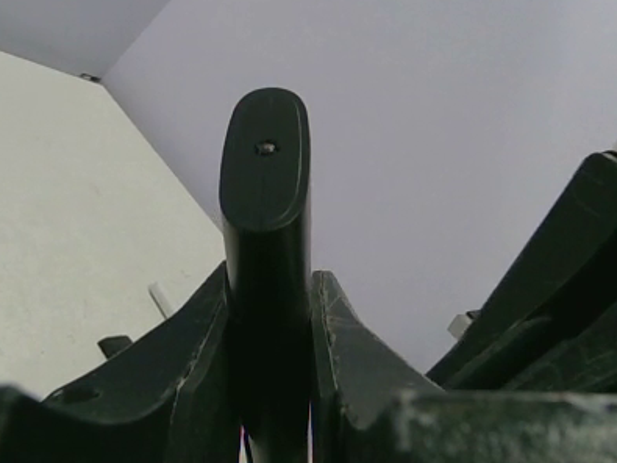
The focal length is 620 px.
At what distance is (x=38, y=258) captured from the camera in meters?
0.536

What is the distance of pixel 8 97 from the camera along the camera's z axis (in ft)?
2.317

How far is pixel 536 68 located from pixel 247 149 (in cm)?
80.6

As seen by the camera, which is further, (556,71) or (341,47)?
(341,47)

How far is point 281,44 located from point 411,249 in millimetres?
364

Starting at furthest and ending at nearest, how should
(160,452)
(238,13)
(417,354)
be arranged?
1. (238,13)
2. (417,354)
3. (160,452)

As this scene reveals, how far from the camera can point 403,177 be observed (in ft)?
2.836

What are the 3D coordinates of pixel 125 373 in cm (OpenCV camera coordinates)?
(-2.5, 1.9, 8.3)

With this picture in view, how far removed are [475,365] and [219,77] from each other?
2.789 ft

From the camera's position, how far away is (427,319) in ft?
2.805

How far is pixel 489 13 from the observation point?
828 mm

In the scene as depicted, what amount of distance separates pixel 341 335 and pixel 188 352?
0.080ft

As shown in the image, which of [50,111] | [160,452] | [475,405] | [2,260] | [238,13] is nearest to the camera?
[475,405]

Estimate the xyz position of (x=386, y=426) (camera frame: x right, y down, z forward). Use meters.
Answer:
(0.004, 0.011, 0.034)

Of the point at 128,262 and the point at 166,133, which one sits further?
the point at 166,133

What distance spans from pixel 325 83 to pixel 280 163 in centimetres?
83.3

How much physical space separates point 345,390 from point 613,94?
2.724 ft

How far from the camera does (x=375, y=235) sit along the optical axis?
876 mm

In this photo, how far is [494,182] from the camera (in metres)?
0.827

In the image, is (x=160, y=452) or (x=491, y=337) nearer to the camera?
(x=160, y=452)

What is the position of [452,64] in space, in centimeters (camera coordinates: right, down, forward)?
(19.9, -23.0, 84.4)

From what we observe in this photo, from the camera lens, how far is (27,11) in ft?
2.658

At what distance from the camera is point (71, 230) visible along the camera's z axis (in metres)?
0.607
